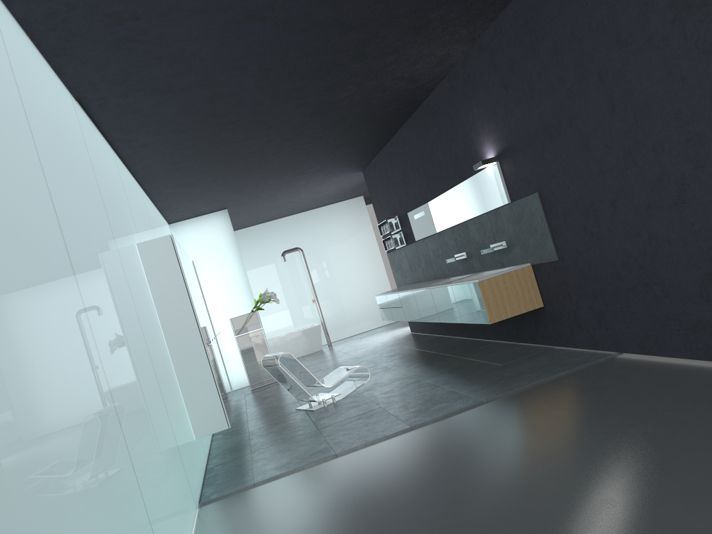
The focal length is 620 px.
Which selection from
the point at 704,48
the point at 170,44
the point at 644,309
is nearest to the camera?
the point at 704,48

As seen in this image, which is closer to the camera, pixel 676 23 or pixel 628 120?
pixel 676 23

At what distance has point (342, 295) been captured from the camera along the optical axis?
17.5 metres

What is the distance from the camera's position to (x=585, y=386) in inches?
220

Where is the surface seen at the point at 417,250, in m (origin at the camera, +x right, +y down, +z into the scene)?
(1.16, -0.56, 11.66)

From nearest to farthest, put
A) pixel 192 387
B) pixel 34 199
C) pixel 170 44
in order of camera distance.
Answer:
pixel 34 199 → pixel 170 44 → pixel 192 387

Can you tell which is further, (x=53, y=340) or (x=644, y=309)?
(x=644, y=309)

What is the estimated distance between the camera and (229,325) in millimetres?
13129

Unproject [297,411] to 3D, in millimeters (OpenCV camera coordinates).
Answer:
(-810, 1813, 8498)

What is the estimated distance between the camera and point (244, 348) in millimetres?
12388

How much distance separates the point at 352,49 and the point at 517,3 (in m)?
1.74

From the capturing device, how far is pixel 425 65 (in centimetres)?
757

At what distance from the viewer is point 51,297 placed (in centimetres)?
293

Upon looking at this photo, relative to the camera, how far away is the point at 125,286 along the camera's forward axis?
517 cm

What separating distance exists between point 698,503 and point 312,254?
1482cm

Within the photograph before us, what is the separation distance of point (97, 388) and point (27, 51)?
93.9 inches

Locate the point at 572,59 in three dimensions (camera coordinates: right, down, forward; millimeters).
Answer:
(1997, -2037, 5683)

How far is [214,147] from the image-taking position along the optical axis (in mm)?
8384

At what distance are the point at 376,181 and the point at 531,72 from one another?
22.2ft

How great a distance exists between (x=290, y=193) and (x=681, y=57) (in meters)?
10.1

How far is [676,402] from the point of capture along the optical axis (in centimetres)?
447

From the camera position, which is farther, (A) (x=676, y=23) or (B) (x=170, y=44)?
(B) (x=170, y=44)

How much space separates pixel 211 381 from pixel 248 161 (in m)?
4.23
